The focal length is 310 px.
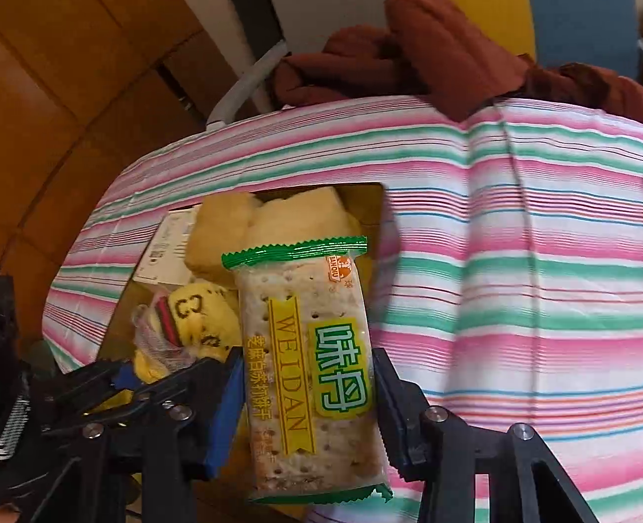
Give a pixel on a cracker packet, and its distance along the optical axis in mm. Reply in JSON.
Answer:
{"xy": [308, 363], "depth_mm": 105}

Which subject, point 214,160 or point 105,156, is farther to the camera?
point 105,156

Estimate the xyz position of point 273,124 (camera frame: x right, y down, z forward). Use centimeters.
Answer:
(-7.6, -22.0, 45.5)

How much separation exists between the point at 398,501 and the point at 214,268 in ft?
0.714

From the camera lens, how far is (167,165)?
55.4 cm

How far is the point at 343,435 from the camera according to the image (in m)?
0.095

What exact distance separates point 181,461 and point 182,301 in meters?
0.137

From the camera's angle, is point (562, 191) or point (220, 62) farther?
point (220, 62)

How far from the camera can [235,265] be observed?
12.5cm

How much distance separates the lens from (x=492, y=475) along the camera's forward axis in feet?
0.206

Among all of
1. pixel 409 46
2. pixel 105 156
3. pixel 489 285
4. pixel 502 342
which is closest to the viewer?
pixel 502 342

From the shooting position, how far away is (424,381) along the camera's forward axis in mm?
190

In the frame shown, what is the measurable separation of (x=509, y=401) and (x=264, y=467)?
15.7 centimetres

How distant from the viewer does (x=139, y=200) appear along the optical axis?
524mm

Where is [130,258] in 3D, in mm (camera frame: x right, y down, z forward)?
(-305, -7, 421)

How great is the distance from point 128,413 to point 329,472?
0.092 meters

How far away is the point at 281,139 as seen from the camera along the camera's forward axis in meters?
0.417

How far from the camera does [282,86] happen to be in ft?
1.390
